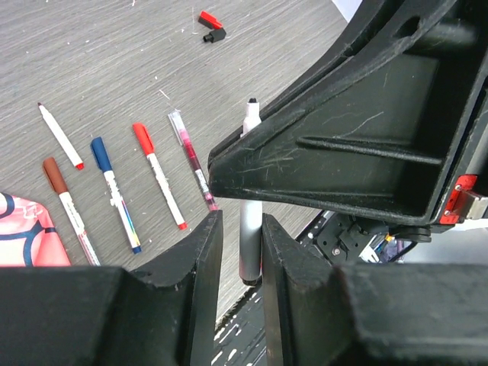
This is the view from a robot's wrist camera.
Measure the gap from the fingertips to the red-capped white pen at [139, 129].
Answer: That's about 26 cm.
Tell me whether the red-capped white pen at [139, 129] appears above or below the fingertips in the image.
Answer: The red-capped white pen at [139, 129] appears above the fingertips in the image.
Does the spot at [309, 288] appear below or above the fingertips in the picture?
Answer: The spot at [309, 288] appears below the fingertips in the picture.
